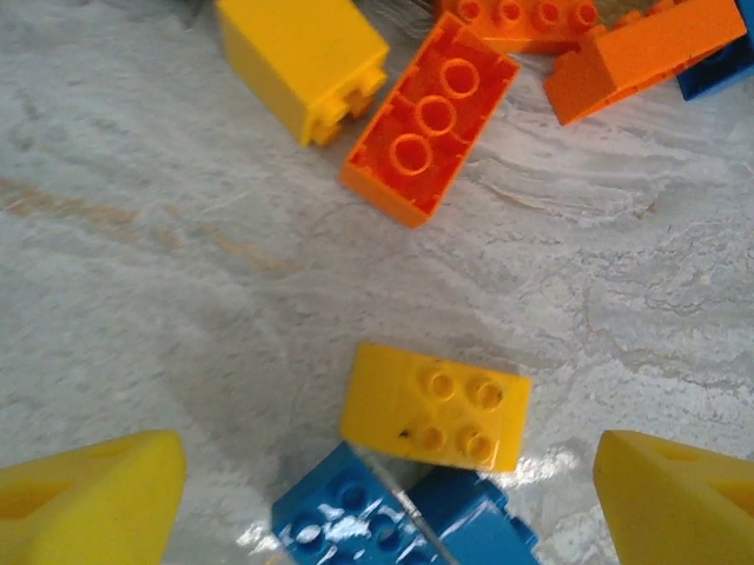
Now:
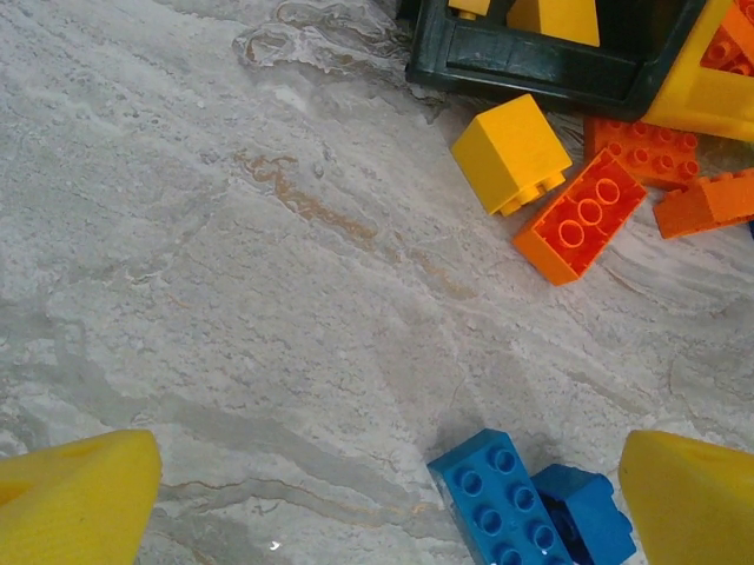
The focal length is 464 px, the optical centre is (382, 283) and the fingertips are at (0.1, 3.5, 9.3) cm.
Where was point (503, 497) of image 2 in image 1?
[363, 539]
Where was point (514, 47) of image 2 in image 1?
out of view
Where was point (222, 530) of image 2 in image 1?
out of view
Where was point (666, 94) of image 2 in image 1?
out of view
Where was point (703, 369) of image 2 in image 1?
[630, 288]
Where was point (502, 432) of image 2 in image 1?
[354, 452]
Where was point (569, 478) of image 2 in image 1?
[453, 490]
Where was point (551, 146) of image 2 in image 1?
[348, 28]
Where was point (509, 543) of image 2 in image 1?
out of view
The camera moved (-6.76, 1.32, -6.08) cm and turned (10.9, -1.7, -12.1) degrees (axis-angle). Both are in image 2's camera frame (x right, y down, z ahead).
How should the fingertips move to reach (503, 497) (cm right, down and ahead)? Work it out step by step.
Match in image 1: (363, 539)
Lens distortion: small
Without the rotation = (363, 539) rotated by (-10.9, 1.7, 12.1) degrees = (305, 658)
Shift in x = 305 - 503 = -198 px
Pixels from centre = 305 - 382 = -77 px
Depth = (focal length * move right - pixels from centre * move ahead) / shift = (464 * (-6.76) - (-77) * (-6.08)) / (-198) = (-3136.64 - 468.16) / (-198) = -3604.8 / (-198) = 18.2 cm
Right of the camera = (x - centre x) * depth / focal length = (503 - 382) * 18.2 / 464 = 4.7 cm
Down from the camera = (y - centre y) * depth / focal length = (497 - 283) * 18.2 / 464 = 8.4 cm
Offset = (right, down, depth) - fingertips = (4.7, 8.4, 18.2) - (0.1, 3.5, 9.3) = (4.6, 4.9, 8.9) cm
Between the fingers? no
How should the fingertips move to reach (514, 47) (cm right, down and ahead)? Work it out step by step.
Match in image 1: out of view, so can't triangulate
Depth ≈ 20.1 cm
Right of the camera = (x - centre x) * depth / focal length = (514 - 382) * 20.1 / 464 = 5.7 cm
Down from the camera = (y - centre y) * depth / focal length = (47 - 283) * 20.1 / 464 = -10.2 cm
Offset = (right, down, depth) - fingertips = (5.7, -10.2, 20.1) - (0.1, 3.5, 9.3) = (5.6, -13.7, 10.8) cm
Between the fingers? no
